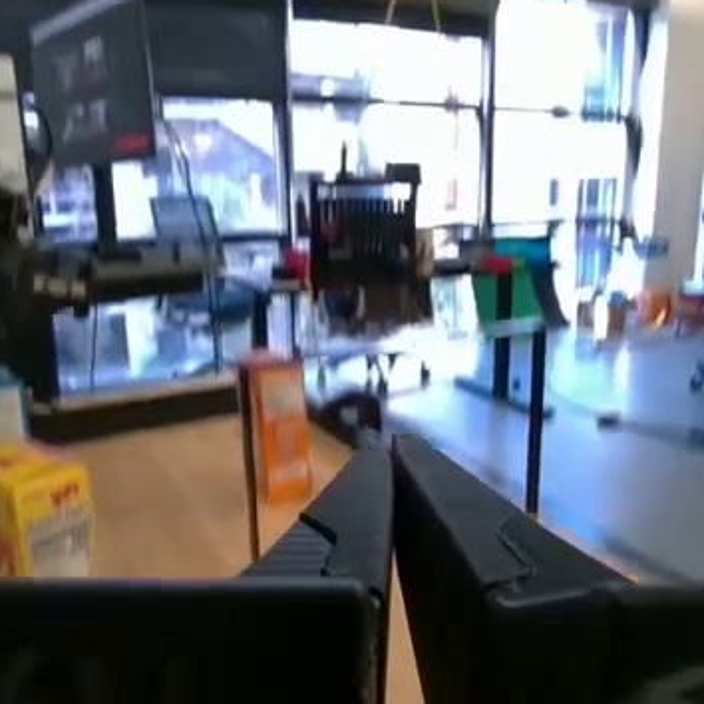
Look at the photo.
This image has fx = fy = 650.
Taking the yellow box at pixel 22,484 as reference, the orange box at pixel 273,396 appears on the right side in the photo.
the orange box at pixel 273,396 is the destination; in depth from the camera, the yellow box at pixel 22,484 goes farther
